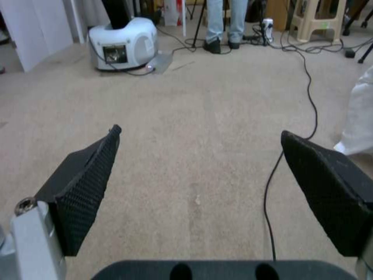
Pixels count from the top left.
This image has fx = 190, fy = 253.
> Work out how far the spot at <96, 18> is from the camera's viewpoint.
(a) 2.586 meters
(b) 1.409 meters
a
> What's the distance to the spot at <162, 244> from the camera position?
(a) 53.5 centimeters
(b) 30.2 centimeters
a
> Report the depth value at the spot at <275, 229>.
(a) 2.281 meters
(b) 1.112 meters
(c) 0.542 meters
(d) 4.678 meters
c
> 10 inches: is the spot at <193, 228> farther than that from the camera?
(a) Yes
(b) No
a
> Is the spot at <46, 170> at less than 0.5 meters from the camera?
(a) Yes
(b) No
b
